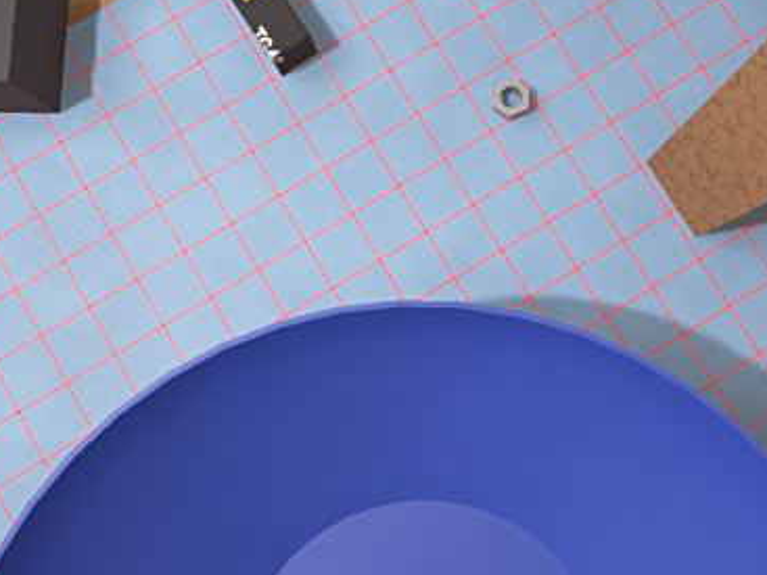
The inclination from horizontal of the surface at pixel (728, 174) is 90 deg.
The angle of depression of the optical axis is 83 deg.
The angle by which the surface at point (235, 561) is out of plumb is 55 deg.
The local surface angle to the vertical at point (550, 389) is 44 deg.
